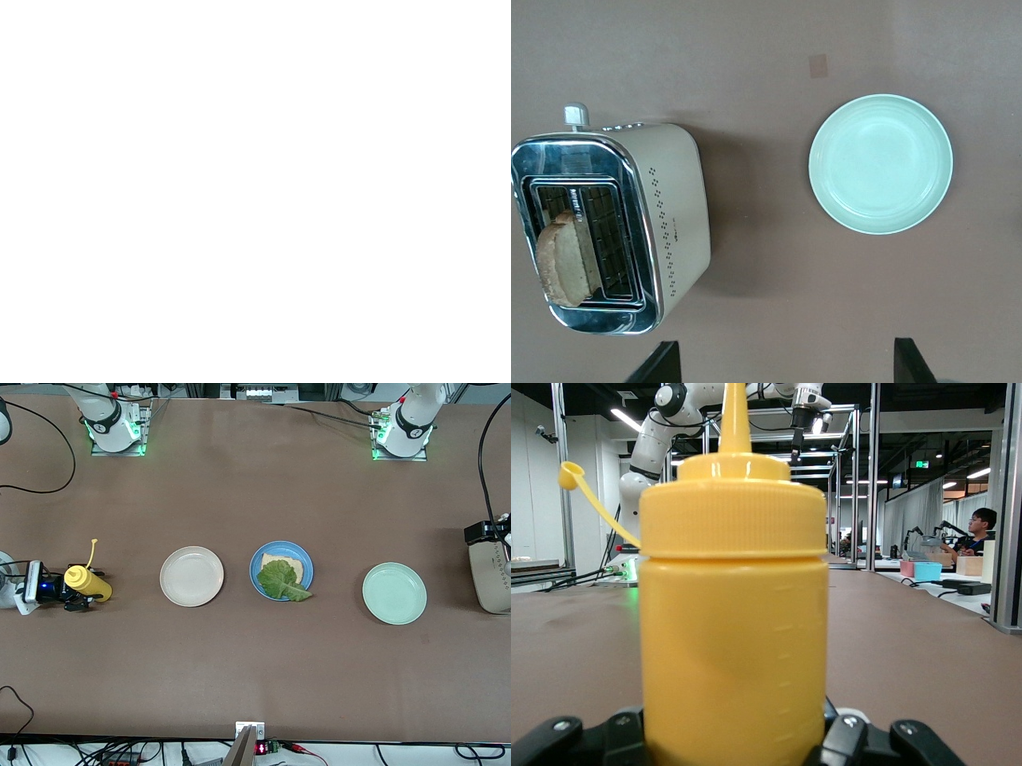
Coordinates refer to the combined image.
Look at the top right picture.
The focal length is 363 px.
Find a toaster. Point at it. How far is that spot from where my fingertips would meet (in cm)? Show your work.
Where the fingertips would meet: pixel (789, 347), depth ≈ 16.4 cm
Toaster: pixel (614, 228), depth ≈ 43.0 cm
Ahead = object depth - fingertip depth = 43.0 - 16.4 = 26.6 cm
Right of the fingertips ≈ -22.6 cm
Down from the fingertips ≈ -4.2 cm
Straight-line distance = √(ahead² + right² + down²) = √(26.6² + (-22.6)² + (-4.2)²) = 35.2 cm
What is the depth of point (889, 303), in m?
0.599
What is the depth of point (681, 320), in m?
0.656
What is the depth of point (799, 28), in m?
0.484
